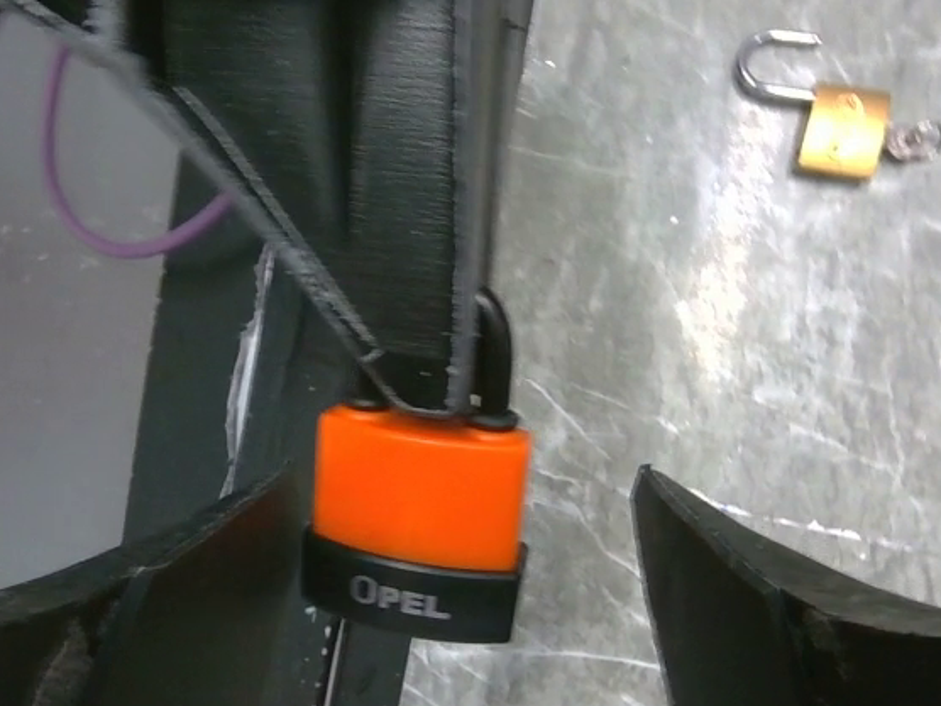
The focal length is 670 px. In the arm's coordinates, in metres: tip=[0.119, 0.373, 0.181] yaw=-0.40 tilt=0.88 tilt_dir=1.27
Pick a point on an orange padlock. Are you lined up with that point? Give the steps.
Orange padlock: pixel (422, 510)
Spot straight below the gripper: (465, 485)
Offset right in the image: about -0.003 m
Offset up in the image: about -0.001 m
Image right, in the arm's axes = (cos(yaw), sin(yaw)) = (cos(-0.40), sin(-0.40)) = (0.921, -0.389)
Image up, in the arm's axes = (-sin(yaw), cos(yaw)) = (0.389, 0.921)
Move = offset right * image right + offset up * image up = -0.003 * (0.921, -0.389) + (-0.001) * (0.389, 0.921) = (-0.003, 0.000) m
Target = tip + move = (0.119, 0.373) + (-0.003, 0.000) = (0.116, 0.373) m
Distance to move = sqrt((-0.003)^2 + 0.000^2) = 0.003 m
Lined up (within 0.02 m)? 0.003 < 0.02, so yes
